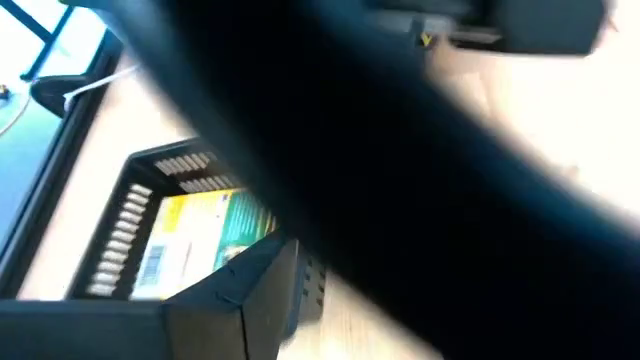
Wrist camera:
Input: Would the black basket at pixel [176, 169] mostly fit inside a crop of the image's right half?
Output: no
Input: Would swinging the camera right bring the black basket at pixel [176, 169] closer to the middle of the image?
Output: no
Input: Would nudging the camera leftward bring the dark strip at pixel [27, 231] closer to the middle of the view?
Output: yes
